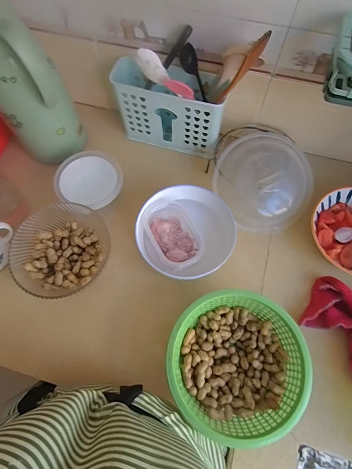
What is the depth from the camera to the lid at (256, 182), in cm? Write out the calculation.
Edges: (261, 131), (261, 232)
Physical size across the line of sight ≈ 19.2 cm
Apparent size = 232 − 131 = 101 px
Focal length ≈ 280 px
Depth = focal length × physical size ÷ apparent size = 280 × 19.2 ÷ 101 = 53.2 cm
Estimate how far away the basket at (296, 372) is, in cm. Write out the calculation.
Edges: (238, 290), (238, 449)
Physical size across the line of sight ≈ 24.6 cm
Apparent size = 449 − 290 = 159 px
Depth = focal length × physical size ÷ apparent size = 280 × 24.6 ÷ 159 = 43.3 cm
